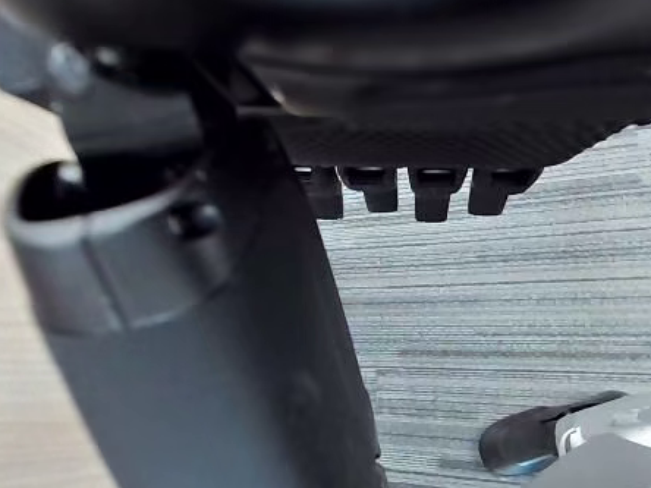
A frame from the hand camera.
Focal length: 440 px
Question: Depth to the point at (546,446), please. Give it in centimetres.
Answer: 47.5 centimetres

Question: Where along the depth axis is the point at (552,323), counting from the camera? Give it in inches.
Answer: 20.8 inches

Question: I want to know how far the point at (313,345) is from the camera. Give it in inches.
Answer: 2.1 inches

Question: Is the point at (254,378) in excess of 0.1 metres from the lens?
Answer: no

